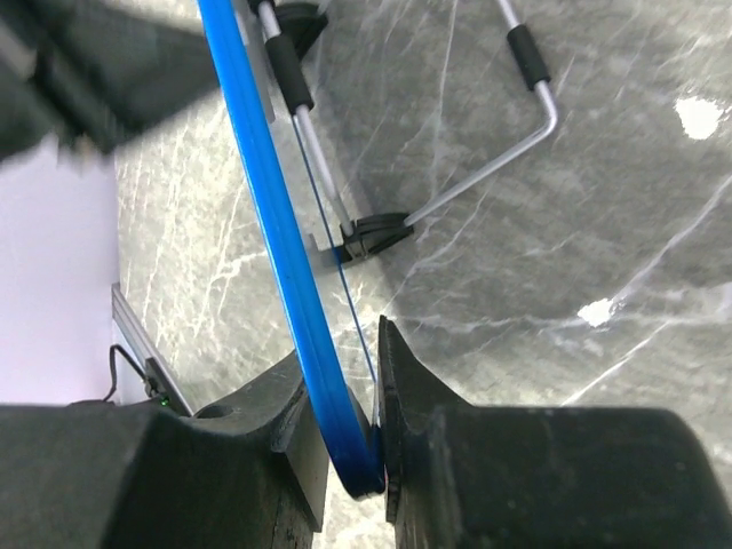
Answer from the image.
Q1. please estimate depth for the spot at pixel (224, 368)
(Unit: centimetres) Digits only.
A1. 50.3

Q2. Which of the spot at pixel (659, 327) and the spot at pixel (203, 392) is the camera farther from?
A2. spot at pixel (203, 392)

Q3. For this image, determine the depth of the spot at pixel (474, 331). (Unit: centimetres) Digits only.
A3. 24.6

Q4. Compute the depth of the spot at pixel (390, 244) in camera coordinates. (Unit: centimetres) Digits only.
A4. 27.3

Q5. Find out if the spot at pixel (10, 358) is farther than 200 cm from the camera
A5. No

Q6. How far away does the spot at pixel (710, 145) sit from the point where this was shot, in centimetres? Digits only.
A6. 15.8

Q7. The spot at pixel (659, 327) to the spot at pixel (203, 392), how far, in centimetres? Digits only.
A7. 52.7

